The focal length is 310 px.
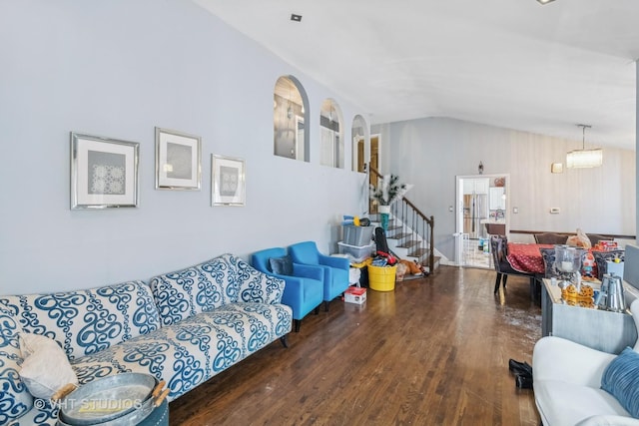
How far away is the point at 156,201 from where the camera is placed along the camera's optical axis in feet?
8.82

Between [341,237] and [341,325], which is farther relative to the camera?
[341,237]

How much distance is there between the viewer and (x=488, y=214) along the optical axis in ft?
22.6

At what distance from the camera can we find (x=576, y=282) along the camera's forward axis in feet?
7.24

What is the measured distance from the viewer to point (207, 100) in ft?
10.2

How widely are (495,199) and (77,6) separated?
7319 mm

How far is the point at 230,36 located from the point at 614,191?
7.17 meters

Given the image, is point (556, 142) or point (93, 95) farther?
point (556, 142)

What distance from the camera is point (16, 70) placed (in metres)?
1.91

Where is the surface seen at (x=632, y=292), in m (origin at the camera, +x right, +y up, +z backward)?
(2.05, -0.52, -2.04)

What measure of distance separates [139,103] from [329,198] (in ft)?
10.8

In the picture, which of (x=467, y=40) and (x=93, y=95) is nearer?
(x=93, y=95)

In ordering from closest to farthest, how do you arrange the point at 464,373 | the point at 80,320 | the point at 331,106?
1. the point at 80,320
2. the point at 464,373
3. the point at 331,106

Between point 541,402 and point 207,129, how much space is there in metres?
3.30

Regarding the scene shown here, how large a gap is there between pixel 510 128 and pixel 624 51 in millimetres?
4254

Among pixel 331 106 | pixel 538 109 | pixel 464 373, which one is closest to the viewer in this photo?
pixel 464 373

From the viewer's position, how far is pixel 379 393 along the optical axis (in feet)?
7.57

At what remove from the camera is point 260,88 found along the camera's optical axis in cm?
377

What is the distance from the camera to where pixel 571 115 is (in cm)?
450

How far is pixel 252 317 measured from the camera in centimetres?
264

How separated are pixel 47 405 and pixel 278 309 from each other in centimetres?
167

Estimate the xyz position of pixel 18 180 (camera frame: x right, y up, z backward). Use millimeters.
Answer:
(-1870, 205, -1931)

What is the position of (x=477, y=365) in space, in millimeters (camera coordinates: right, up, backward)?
(1383, -1335, -2717)
